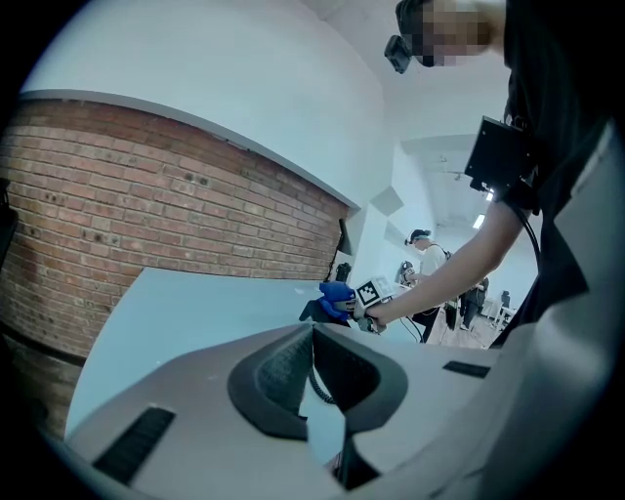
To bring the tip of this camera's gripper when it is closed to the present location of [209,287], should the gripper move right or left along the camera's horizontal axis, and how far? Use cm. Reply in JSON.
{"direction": "left", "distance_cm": 44.7}

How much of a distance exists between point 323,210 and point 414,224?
206.8cm

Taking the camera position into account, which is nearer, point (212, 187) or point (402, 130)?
point (212, 187)

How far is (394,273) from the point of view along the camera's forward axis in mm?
2441

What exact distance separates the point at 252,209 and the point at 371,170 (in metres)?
1.026

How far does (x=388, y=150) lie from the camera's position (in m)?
1.046

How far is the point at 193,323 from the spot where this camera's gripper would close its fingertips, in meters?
0.429

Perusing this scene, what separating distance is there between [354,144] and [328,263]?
967 mm

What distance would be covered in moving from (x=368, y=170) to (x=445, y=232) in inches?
191.19

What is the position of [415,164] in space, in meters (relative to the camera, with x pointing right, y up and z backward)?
(1.775, 1.443, -2.020)

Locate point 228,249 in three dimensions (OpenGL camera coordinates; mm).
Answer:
(-435, -5, -707)

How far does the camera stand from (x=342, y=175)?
93.1 cm

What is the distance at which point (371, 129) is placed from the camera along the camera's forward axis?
1.043 meters

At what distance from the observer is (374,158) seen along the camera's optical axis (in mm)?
1123

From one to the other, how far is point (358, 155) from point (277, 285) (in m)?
1.099

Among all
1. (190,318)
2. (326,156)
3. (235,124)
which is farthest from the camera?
(326,156)

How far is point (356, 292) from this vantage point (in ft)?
1.326

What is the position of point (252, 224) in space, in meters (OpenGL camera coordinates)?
(-0.323, 0.134, -0.765)

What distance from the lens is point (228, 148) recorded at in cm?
59.4

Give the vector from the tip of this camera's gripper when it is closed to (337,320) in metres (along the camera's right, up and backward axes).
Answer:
(0.076, -0.184, -0.341)

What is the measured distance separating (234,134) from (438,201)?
177.98 inches

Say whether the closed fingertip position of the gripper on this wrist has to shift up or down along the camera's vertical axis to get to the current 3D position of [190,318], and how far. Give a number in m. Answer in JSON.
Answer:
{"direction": "down", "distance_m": 0.151}

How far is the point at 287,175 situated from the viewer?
834 millimetres

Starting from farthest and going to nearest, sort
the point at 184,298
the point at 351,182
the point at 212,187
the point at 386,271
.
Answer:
the point at 386,271 → the point at 351,182 → the point at 212,187 → the point at 184,298

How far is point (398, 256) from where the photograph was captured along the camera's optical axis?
244.1 cm

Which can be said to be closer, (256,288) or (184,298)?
(184,298)

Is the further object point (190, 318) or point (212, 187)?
point (212, 187)
